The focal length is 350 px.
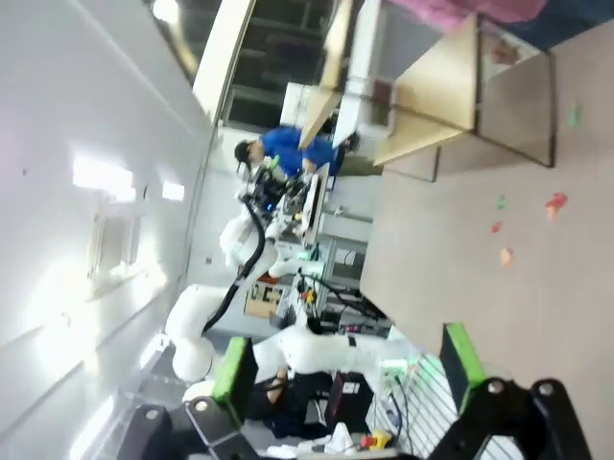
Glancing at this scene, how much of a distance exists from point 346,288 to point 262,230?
6.310ft

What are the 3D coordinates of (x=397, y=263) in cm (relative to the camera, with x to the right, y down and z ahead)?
(26.4, 6.3, 93.1)

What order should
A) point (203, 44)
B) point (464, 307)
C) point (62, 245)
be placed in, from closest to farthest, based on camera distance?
point (464, 307) → point (62, 245) → point (203, 44)

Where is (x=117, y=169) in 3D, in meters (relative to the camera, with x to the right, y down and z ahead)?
(-1.676, -0.648, 2.850)

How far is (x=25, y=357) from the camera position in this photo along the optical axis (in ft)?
6.060

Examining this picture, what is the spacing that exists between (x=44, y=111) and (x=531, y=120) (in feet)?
7.485

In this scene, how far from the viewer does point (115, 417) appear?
338.9 centimetres

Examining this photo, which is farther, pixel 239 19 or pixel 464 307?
pixel 239 19

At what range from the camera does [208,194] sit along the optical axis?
5965 mm

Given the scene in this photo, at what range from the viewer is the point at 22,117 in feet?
4.577

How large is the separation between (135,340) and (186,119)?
315.6 cm

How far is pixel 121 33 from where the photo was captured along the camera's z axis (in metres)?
2.080

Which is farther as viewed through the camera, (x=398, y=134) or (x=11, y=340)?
(x=11, y=340)

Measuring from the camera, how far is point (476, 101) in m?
0.373

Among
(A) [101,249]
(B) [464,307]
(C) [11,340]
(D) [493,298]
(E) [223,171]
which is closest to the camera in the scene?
(D) [493,298]

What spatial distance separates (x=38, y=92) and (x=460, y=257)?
217.0 centimetres

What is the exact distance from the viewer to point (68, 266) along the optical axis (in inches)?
93.96

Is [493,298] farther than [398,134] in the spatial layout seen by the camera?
No

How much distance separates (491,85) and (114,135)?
9.499 feet

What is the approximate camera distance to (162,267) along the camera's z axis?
4.937m

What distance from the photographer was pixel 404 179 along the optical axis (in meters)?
0.968

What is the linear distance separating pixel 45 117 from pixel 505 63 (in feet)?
7.385

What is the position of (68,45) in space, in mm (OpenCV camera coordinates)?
(-1419, -1188, 1548)
